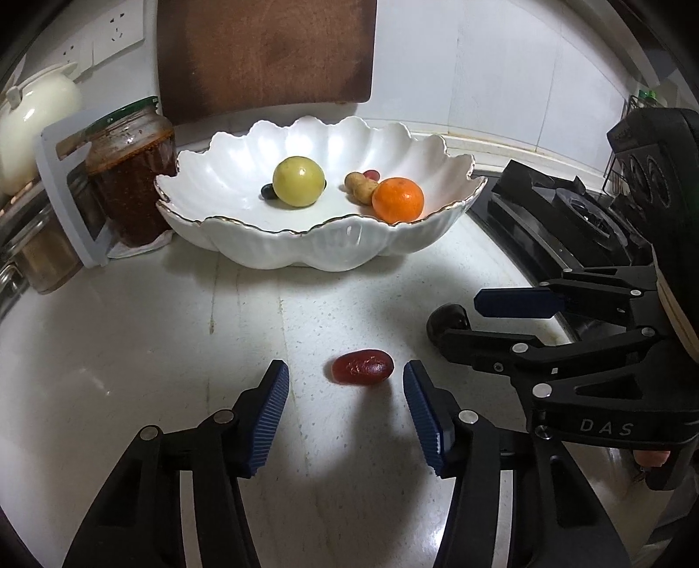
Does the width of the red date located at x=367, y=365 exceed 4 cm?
No.
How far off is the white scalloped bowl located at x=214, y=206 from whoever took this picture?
Roughly 22.7 cm.
